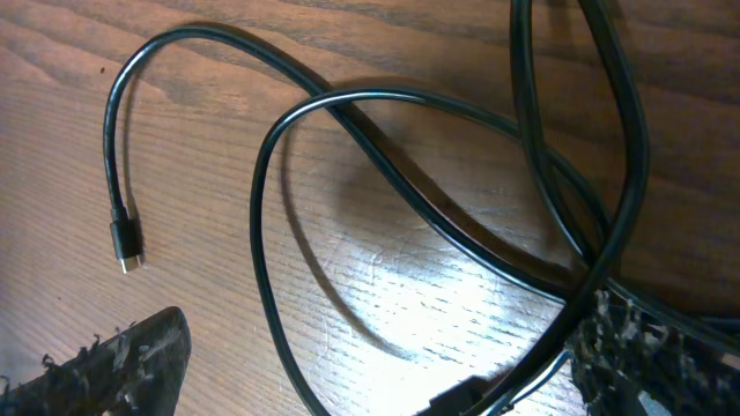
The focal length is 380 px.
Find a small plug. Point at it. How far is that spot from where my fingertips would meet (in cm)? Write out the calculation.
Where the fingertips would meet: at (365, 343), depth ≈ 9.5 cm
Small plug: at (127, 244), depth ≈ 17.9 cm
Forward = object depth - fingertip depth = 17.9 - 9.5 = 8.4 cm
Right of the fingertips ≈ -11.5 cm
Down from the fingertips ≈ -1.6 cm
Straight-line distance = √(forward² + right² + down²) = √(8.4² + (-11.5)² + (-1.6)²) = 14.3 cm
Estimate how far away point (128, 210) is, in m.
0.186
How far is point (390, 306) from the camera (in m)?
0.132
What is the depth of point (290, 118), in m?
0.134
